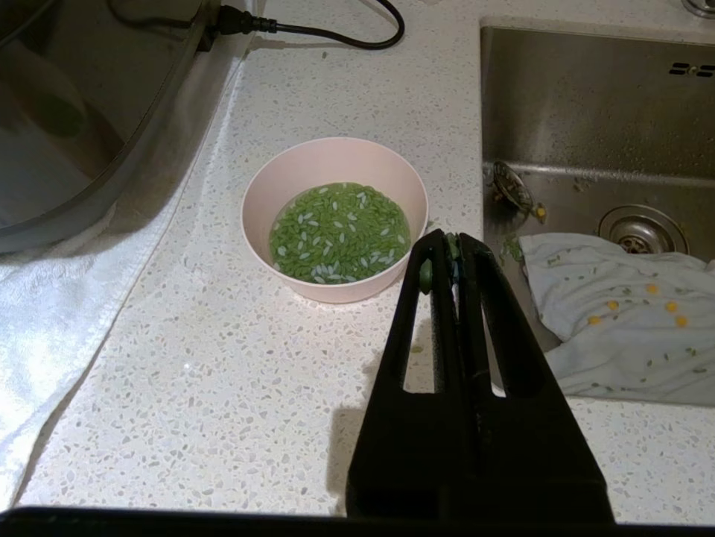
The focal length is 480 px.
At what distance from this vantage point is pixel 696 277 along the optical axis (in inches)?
20.82

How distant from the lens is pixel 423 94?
426mm

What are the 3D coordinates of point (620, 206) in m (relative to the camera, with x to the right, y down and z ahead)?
(0.346, -0.082, 0.598)

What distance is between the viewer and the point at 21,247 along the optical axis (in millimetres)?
298

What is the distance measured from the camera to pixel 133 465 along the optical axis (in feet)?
1.001

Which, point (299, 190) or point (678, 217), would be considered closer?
point (299, 190)

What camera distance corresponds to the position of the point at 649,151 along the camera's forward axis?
57.7cm

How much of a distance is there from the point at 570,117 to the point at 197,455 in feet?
1.726

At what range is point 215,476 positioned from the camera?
0.296 m

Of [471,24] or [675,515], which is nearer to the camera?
[675,515]

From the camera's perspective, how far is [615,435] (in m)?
0.276

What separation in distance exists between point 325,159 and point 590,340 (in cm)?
34.6

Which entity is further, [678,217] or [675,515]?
[678,217]

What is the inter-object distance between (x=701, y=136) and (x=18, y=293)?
71.4cm

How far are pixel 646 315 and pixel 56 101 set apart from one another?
1.830ft

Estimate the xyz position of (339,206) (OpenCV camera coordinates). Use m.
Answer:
(-0.012, -0.045, 0.351)

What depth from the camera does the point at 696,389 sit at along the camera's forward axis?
48.5 cm

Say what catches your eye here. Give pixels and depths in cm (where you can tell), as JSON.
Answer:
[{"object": "power cord", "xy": [316, 34]}, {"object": "spotted towel", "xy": [679, 321], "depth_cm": 51.0}, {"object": "speckled counter", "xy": [225, 373], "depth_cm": 32.8}, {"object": "white cloth", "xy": [18, 312], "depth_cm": 35.5}, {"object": "bowl", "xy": [334, 161], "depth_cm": 35.1}]
